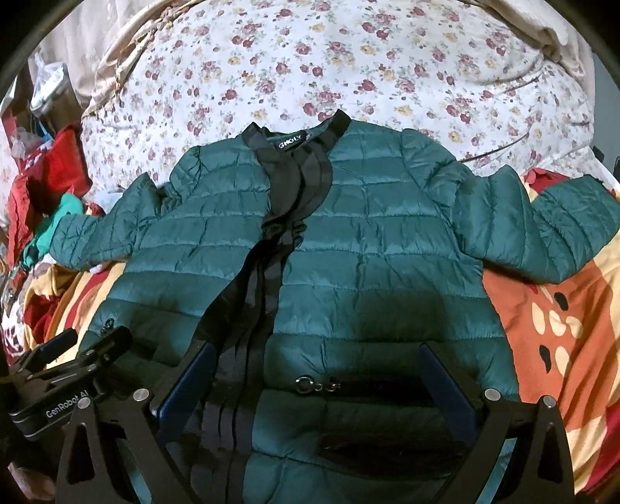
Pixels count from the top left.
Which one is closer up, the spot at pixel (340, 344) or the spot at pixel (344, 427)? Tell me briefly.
Closer: the spot at pixel (344, 427)

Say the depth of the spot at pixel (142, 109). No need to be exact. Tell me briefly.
Around 38 cm.

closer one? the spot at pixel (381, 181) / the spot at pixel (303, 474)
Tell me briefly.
The spot at pixel (303, 474), it seems.

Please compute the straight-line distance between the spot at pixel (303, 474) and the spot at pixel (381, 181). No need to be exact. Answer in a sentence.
It's about 30 cm.

